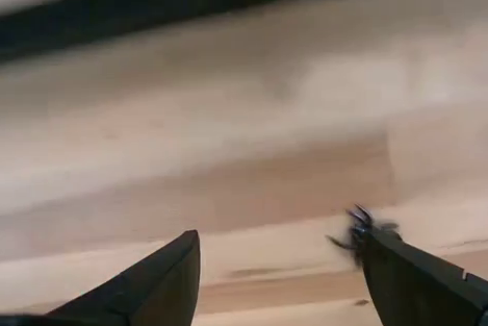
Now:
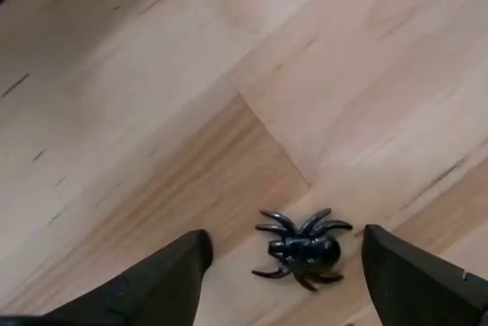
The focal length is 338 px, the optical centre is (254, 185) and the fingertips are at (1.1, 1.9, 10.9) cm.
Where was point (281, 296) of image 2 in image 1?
[335, 261]
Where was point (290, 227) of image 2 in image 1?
[369, 222]
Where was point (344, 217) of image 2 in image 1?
[403, 234]
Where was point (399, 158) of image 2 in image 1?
[459, 218]
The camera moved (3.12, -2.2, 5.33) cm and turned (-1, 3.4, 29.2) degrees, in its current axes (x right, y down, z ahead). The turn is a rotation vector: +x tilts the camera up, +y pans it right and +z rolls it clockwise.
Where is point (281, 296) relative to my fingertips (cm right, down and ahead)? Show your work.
Match in image 1: (335, 261)
Lens distortion: small
With the camera's turn undone = (335, 261) rotated by (1, -3.4, -29.2) degrees = (339, 211)
Parallax in y = 211 - 296 = -85 px
Pixels from centre = 211 - 185 = 26 px
Depth = (focal length * move down - pixels from centre * move ahead) / parallax = (338 * (-2.2) - 26 * 5.33) / (-85) = (-743.6 - 138.58) / (-85) = -882.18 / (-85) = 10.4 cm
Right of the camera = (x - centre x) * depth / focal length = (281 - 254) * 10.4 / 338 = 0.8 cm
Down from the camera = (y - centre y) * depth / focal length = (296 - 185) * 10.4 / 338 = 3.4 cm
From the fingertips = (right, down, depth) - fingertips = (0.8, 3.4, 10.4) - (1.1, 1.9, 10.9) = (-0.3, 1.5, -0.5) cm
Between the fingers? maybe
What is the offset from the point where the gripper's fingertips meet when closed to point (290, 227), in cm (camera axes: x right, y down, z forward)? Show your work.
Match in image 1: (369, 222)
Lens distortion: small
With the camera's turn undone = (369, 222) rotated by (1, -3.4, -29.2) degrees = (350, 161)
Parallax in y = 161 - 227 = -66 px
Pixels from centre = 161 - 185 = -24 px
Depth = (focal length * move down - pixels from centre * move ahead) / parallax = (338 * (-2.2) - (-24) * 5.33) / (-66) = (-743.6 - (-127.92)) / (-66) = -615.68 / (-66) = 9.3 cm
Right of the camera = (x - centre x) * depth / focal length = (290 - 254) * 9.3 / 338 = 1.0 cm
Down from the camera = (y - centre y) * depth / focal length = (227 - 185) * 9.3 / 338 = 1.2 cm
From the fingertips = (right, down, depth) - fingertips = (1.0, 1.2, 9.3) - (1.1, 1.9, 10.9) = (-0.1, -0.7, -1.6) cm
Between the fingers? maybe
